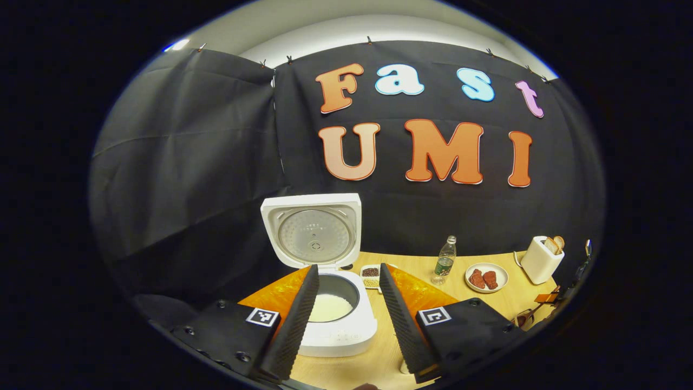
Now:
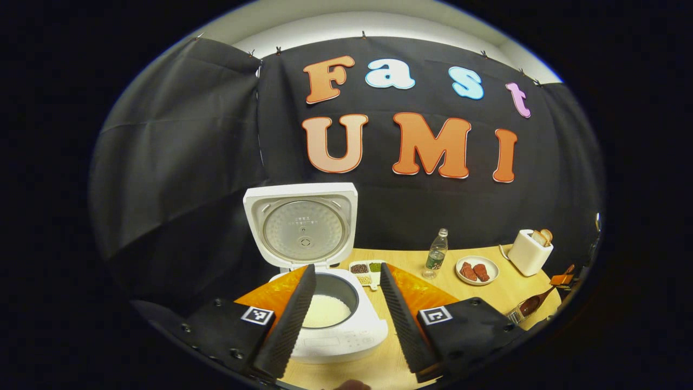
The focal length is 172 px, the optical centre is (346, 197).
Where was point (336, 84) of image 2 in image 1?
[348, 93]
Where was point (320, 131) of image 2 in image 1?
[336, 141]
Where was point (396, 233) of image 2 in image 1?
[411, 239]
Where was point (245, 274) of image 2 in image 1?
[266, 272]
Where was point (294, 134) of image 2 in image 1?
[311, 143]
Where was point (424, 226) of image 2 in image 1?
[439, 232]
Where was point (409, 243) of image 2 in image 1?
[423, 249]
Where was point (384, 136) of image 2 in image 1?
[397, 143]
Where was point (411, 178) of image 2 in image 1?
[424, 185]
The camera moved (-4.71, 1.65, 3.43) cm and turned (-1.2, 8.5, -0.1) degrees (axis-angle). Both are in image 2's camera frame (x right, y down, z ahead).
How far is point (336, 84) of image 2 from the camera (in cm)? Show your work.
In image 1: (348, 93)
Lens distortion: too large to triangulate
Estimated depth ≈ 67.2 cm
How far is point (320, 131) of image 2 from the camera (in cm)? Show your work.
In image 1: (336, 141)
Lens distortion: too large to triangulate
Estimated depth ≈ 77.3 cm
